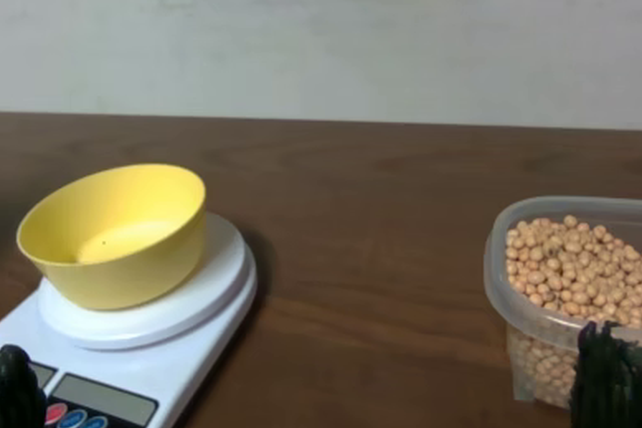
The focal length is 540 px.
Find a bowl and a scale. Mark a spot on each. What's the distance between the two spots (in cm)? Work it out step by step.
Bowl: pixel (109, 235), depth ≈ 38.0 cm
Scale: pixel (121, 362), depth ≈ 30.8 cm
Gap in the image plane ≈ 7.6 cm
Depth gap = 38.0 - 30.8 = 7.2 cm
Total distance = √(gap in the image plane² + depth gap²) = √(7.6² + 7.2²) = 10.5 cm
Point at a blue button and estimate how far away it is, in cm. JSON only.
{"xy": [73, 420], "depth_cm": 27.9}
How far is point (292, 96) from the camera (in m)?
0.64
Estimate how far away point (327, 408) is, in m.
0.29
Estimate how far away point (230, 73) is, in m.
0.65
